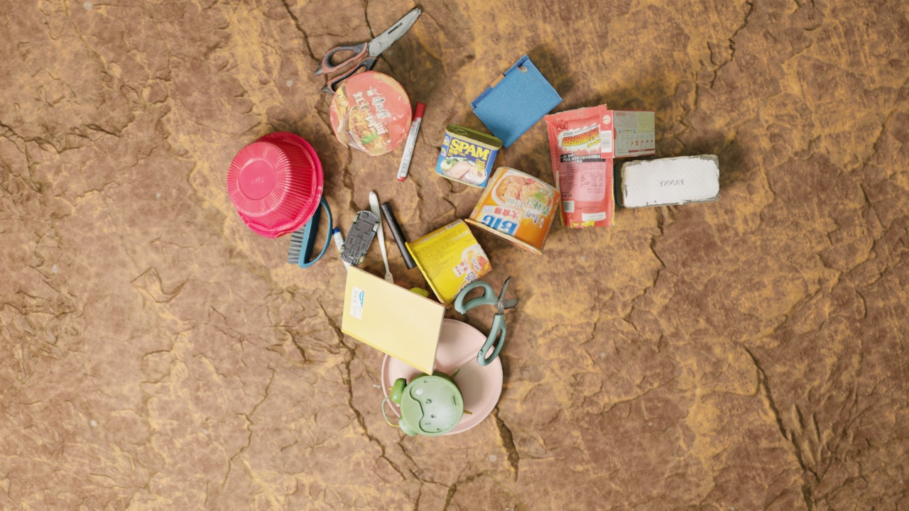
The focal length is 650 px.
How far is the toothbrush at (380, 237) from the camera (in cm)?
121.0
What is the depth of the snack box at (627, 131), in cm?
109.9
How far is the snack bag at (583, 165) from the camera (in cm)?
113.9
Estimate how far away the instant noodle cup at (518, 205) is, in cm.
113.0
